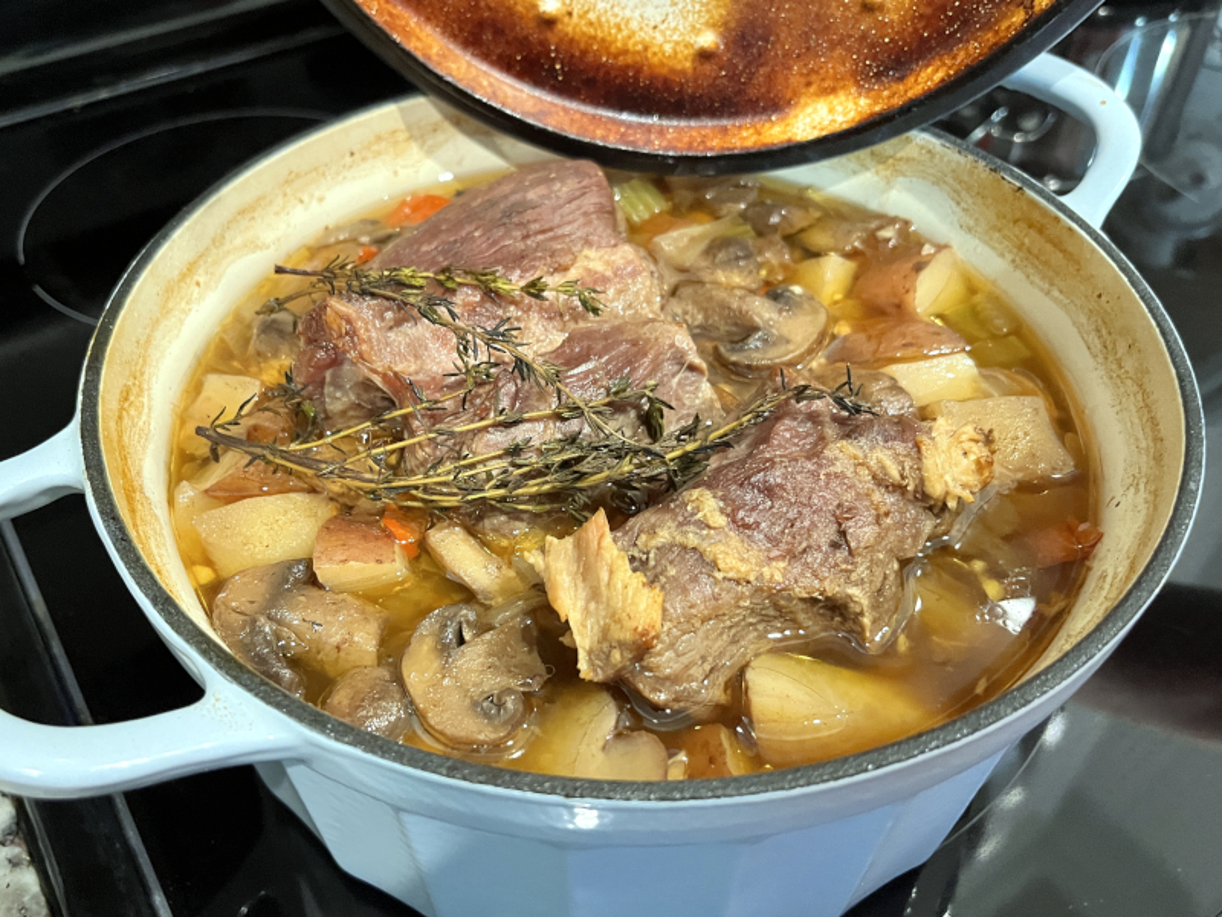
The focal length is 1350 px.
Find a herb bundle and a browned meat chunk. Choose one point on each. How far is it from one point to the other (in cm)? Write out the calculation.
Herb bundle: pixel (517, 460), depth ≈ 30.5 cm
Browned meat chunk: pixel (782, 547), depth ≈ 29.5 cm
Offset in the image plane ≈ 6.2 cm
Depth offset = 30.5 − 29.5 = 1.0 cm
Distance = √(offset in the image plane² + depth offset²) = √(6.2² + 1.0²) = 6.3 cm
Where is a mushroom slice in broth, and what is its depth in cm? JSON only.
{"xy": [472, 676], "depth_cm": 29.3}
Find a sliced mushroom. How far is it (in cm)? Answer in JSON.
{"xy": [753, 323], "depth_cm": 36.0}
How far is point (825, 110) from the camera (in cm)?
36.7
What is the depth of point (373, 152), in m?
0.40
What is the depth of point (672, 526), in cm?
29.4
